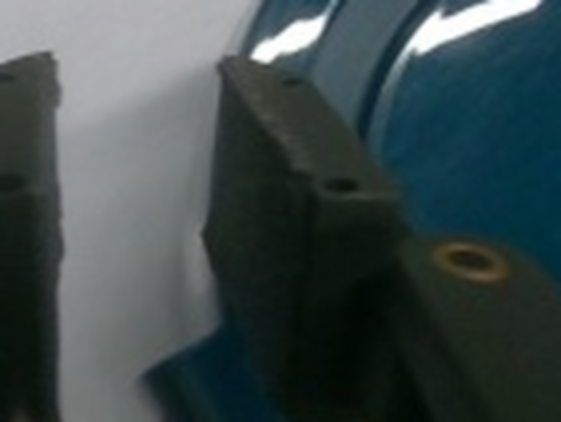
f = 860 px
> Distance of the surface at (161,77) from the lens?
Maybe 18.2 cm.
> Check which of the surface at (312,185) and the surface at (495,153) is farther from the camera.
Probably the surface at (495,153).
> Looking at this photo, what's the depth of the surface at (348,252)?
The surface at (348,252) sits about 8.4 cm away.
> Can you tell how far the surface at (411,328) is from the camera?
Approximately 7.7 cm.
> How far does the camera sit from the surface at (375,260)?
Maybe 8.5 cm.
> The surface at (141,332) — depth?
16.9 cm from the camera.
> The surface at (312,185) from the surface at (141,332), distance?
Close to 9.4 cm.
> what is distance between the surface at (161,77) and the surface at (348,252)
Looks like 10.7 cm.
